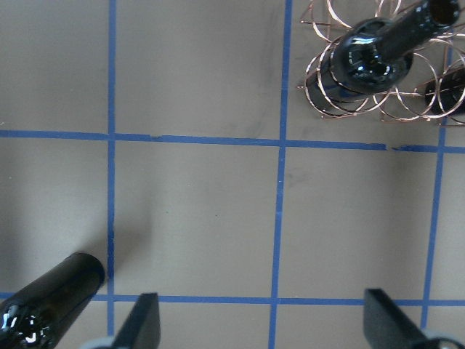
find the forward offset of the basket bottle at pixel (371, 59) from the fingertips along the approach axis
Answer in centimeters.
Estimated 15.7 cm.
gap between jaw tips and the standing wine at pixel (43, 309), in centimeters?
Looks like 28.8 cm.
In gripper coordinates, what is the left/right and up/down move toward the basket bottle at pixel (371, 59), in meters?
Move the gripper 0.112 m right and 0.149 m up.
